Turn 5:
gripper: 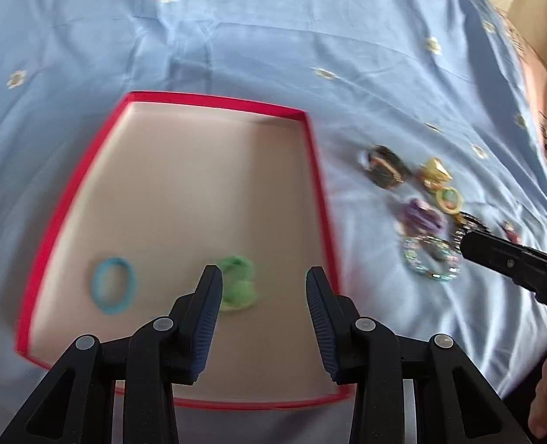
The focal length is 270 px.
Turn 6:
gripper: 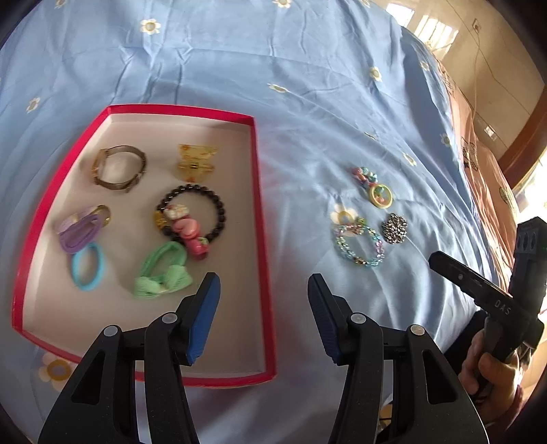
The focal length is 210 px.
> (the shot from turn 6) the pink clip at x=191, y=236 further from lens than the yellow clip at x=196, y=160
No
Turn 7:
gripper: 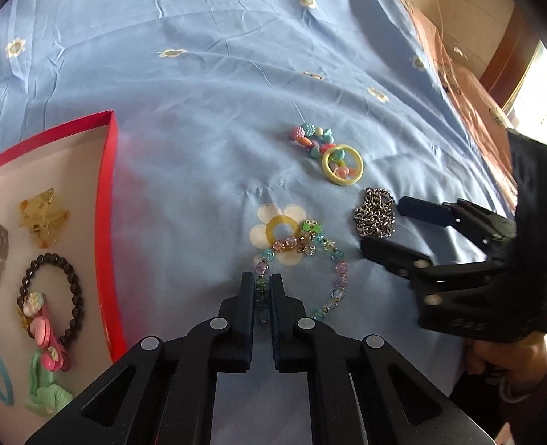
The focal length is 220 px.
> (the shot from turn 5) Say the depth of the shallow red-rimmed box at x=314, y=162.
About 0.249 m from the camera.
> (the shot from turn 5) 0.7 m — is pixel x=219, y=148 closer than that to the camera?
Yes
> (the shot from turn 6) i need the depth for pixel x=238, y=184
I'd estimate 0.217 m.
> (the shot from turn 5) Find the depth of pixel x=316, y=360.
Maybe 0.168 m.
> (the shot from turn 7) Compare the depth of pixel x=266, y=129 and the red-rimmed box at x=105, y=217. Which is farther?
Probably pixel x=266, y=129.
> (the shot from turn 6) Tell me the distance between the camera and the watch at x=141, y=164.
Roughly 0.192 m.
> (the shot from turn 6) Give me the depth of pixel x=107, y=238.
It's roughly 0.147 m from the lens.
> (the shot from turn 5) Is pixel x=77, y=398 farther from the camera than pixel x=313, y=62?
No
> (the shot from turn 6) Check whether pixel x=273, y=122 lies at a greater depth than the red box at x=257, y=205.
Yes
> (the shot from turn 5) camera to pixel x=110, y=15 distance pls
Estimated at 0.304 m.
